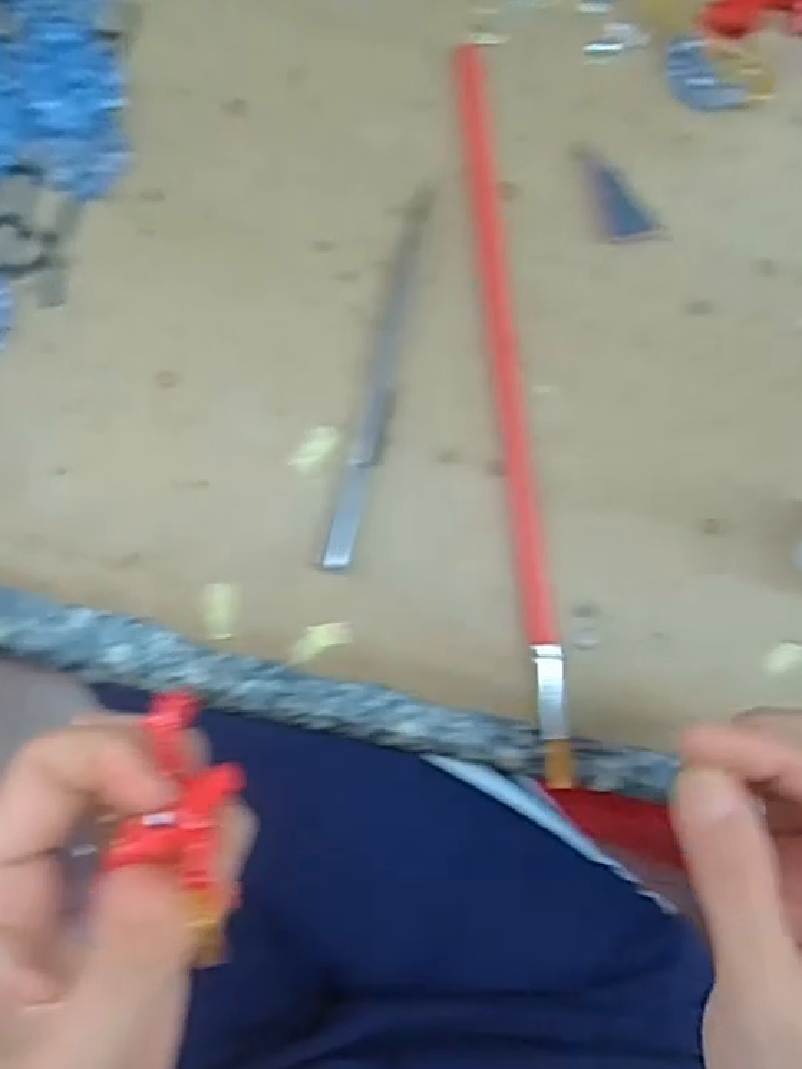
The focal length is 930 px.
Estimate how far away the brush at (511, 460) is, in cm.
32.7
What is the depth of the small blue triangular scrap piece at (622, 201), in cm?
33.9
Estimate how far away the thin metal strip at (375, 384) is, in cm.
32.1
